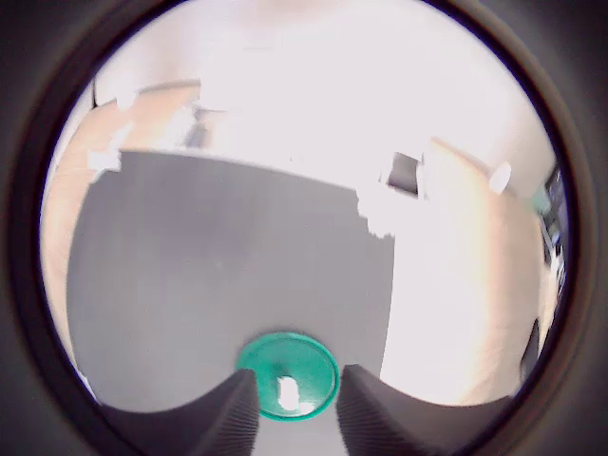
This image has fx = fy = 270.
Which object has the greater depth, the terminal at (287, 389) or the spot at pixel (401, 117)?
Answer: spot at pixel (401, 117)
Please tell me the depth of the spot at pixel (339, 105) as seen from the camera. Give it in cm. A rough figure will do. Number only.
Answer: 29
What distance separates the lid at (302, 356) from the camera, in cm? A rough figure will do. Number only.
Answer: 20
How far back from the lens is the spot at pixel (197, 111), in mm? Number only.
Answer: 289
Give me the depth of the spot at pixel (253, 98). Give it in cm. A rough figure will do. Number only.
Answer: 29
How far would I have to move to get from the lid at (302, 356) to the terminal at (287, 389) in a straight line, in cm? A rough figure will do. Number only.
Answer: 3
